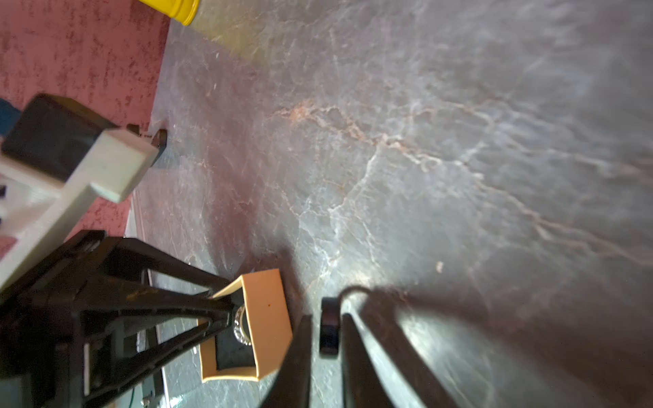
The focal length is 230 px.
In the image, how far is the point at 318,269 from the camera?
0.404 feet

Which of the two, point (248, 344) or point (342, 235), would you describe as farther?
point (248, 344)

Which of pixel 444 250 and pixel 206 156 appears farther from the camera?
pixel 206 156

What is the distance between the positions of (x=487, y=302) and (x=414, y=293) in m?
0.023

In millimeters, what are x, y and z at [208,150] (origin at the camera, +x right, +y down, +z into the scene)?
(-117, -47, 236)

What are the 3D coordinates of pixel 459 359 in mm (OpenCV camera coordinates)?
(46, 50, 77)

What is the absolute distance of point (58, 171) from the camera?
0.105 metres

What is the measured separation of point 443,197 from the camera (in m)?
0.083

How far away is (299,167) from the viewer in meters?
0.137

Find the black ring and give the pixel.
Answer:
(330,326)

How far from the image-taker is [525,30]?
6.9 cm

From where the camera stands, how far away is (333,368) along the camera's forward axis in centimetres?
11.3

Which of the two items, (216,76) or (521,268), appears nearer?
(521,268)

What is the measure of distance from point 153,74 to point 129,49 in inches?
1.77

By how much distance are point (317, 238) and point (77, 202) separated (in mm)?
118

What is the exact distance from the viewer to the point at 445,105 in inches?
3.29

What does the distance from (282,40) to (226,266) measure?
0.168 metres

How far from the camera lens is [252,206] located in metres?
0.171
